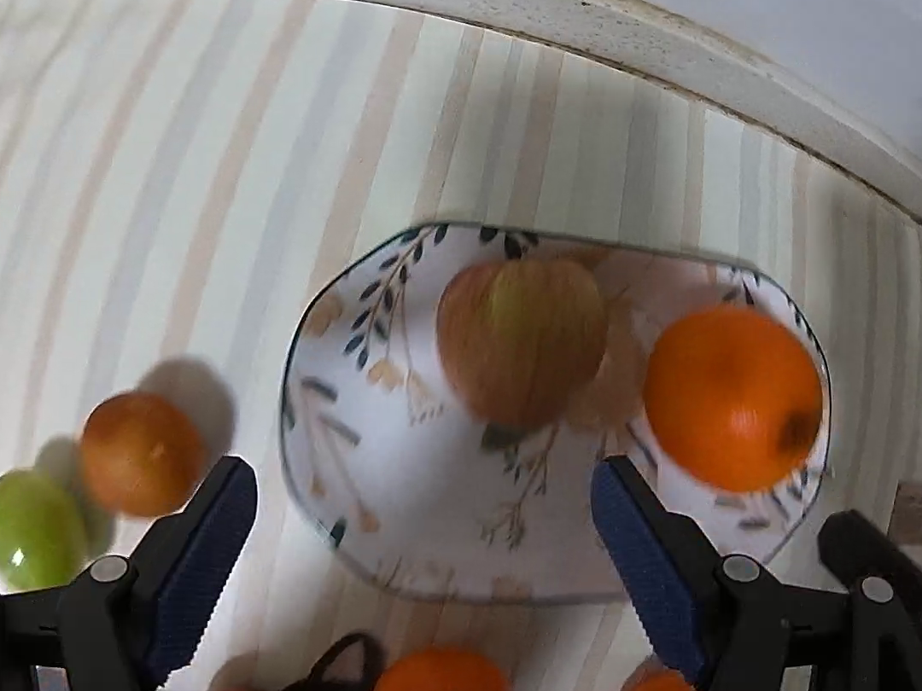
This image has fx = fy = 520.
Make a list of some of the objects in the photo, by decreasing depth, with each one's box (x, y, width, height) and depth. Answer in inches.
- white floral plate: [281, 224, 550, 378]; 8.7 in
- brown orange round fruit: [79, 392, 127, 126]; 6.9 in
- brown orange round fruit: [436, 258, 172, 172]; 6.8 in
- orange fruit: [643, 304, 180, 188]; 6.5 in

